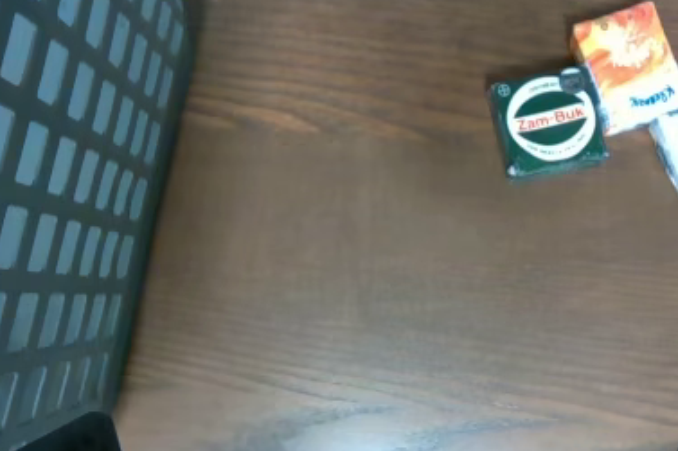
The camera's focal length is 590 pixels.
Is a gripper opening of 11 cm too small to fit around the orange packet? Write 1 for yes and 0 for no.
0
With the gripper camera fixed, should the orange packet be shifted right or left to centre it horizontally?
left
